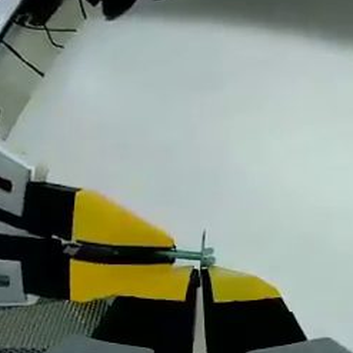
how about the tabletop near (334, 146), is it farther than 0.08 m from the camera
True or false?
True.
how about the spot at pixel (154, 165), is it farther than 0.6 m from the camera
True or false?
False.
how about the spot at pixel (252, 146), is it farther than 0.12 m from the camera
True or false?
True.
how about the spot at pixel (332, 114), is it farther than 0.1 m from the camera
True or false?
True.
